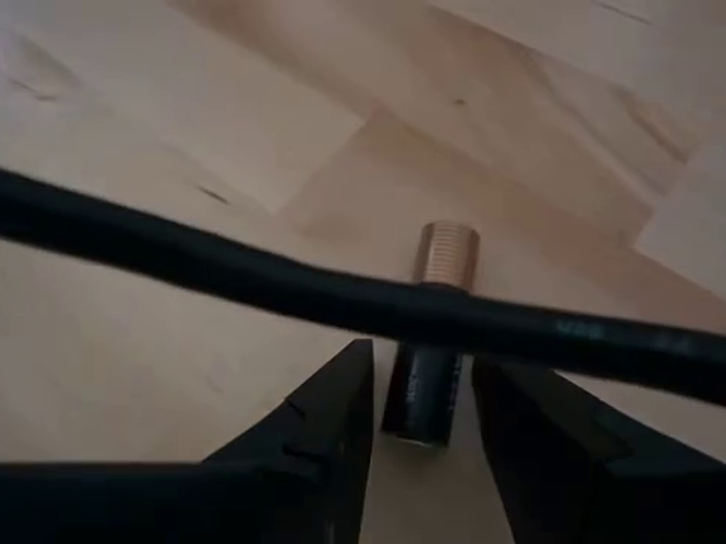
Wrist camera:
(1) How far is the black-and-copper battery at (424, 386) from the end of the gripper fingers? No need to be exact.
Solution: Roughly 1 cm
